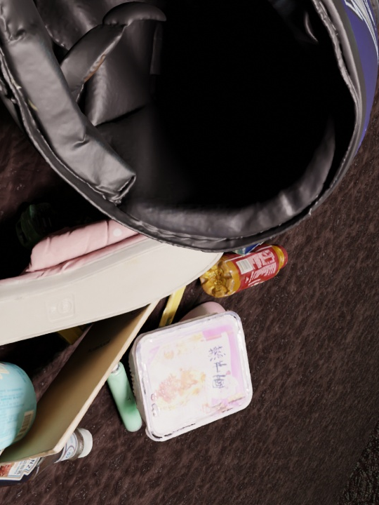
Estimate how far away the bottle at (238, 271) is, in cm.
93.1
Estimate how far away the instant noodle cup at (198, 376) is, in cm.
84.5
